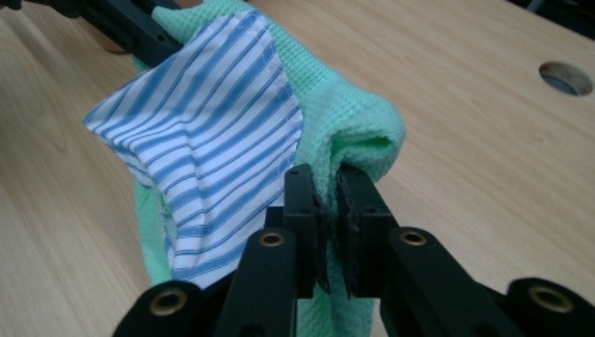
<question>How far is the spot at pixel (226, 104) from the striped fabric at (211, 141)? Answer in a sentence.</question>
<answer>In the real scene, the spot at pixel (226, 104) and the striped fabric at (211, 141) are separated by 17 millimetres, point to point.</answer>
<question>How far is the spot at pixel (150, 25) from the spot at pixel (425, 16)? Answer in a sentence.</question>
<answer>In the real scene, the spot at pixel (150, 25) and the spot at pixel (425, 16) are separated by 317 millimetres, point to point.</answer>
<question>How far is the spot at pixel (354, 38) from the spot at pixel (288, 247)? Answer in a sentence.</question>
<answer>In the real scene, the spot at pixel (354, 38) and the spot at pixel (288, 247) are separated by 300 millimetres, point to point.</answer>
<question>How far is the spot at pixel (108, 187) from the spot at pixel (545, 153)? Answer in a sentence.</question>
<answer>In the real scene, the spot at pixel (108, 187) and the spot at pixel (545, 153) are separated by 339 millimetres, point to point.</answer>
